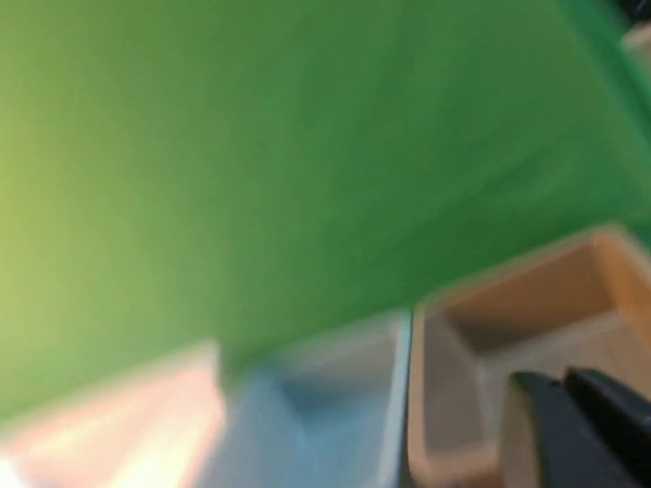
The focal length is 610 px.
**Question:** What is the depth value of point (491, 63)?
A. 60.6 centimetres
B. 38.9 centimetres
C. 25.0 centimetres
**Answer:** A

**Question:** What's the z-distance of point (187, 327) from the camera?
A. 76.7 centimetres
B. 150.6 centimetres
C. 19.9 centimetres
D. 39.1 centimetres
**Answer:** A

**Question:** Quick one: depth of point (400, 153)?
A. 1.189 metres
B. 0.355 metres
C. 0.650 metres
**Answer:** C

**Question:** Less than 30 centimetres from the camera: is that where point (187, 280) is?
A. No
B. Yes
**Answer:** A

